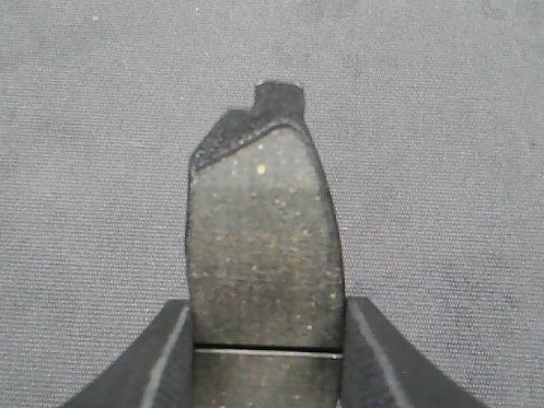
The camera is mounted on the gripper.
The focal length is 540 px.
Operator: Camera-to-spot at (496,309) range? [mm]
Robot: 312mm
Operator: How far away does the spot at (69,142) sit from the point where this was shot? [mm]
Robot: 344mm
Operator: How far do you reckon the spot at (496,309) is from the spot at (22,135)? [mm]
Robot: 306mm
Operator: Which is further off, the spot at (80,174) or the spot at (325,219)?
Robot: the spot at (80,174)
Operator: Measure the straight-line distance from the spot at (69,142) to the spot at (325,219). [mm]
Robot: 273mm
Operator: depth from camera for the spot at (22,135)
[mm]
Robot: 345mm
